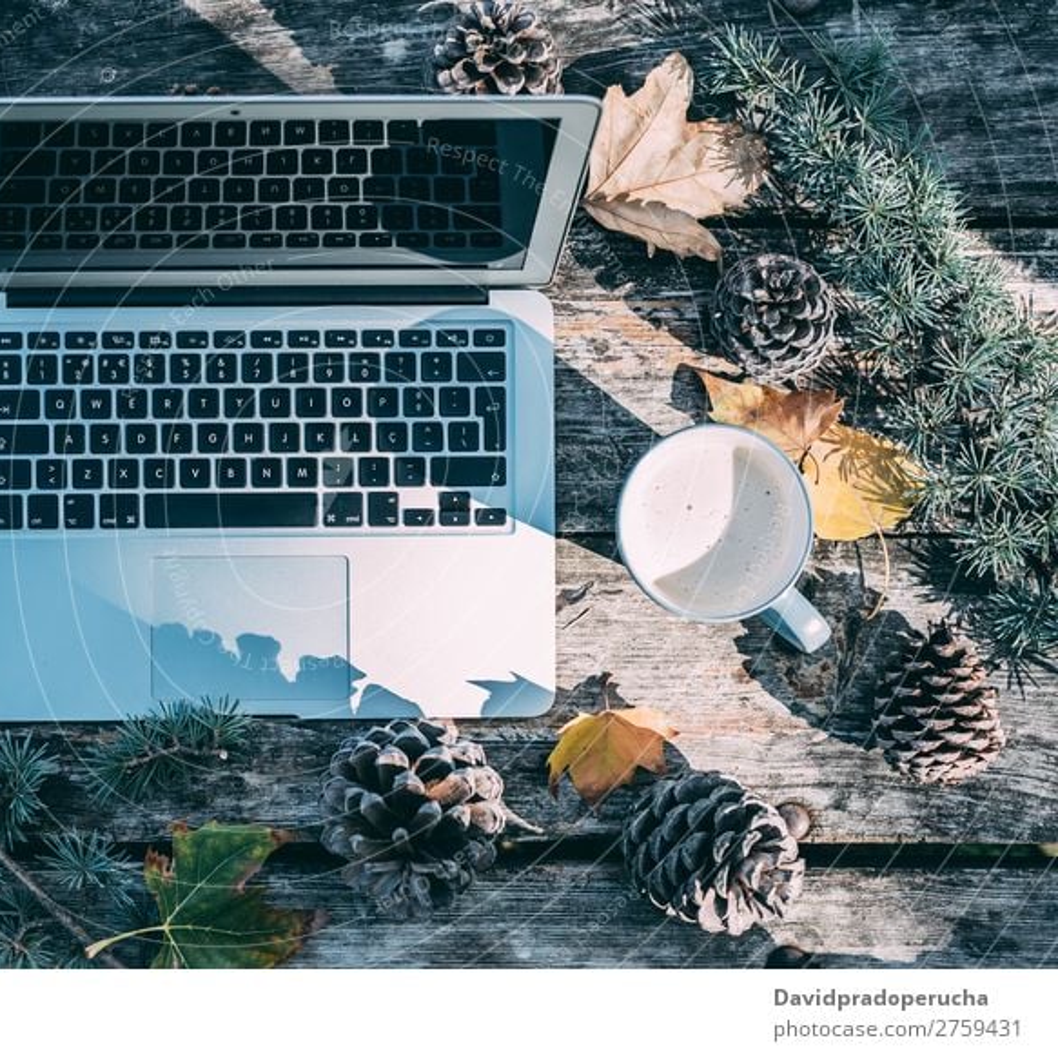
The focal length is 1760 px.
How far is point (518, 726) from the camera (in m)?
0.93
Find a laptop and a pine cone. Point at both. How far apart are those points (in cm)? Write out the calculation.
Laptop: pixel (244, 396), depth ~ 90.3 cm
Pine cone: pixel (412, 815), depth ~ 86.2 cm
Offset in the image plane ~ 22.6 cm
Depth offset = 90.3 - 86.2 = 4.1 cm
Distance = sqrt(offset in the image plane**2 + depth offset**2) = sqrt(22.6**2 + 4.1**2) = 23.0 cm
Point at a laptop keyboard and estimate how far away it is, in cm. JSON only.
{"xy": [249, 429], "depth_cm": 90.1}
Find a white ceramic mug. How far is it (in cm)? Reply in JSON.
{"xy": [721, 530], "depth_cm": 91.3}
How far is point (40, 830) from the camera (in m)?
0.93
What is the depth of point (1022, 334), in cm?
90.8
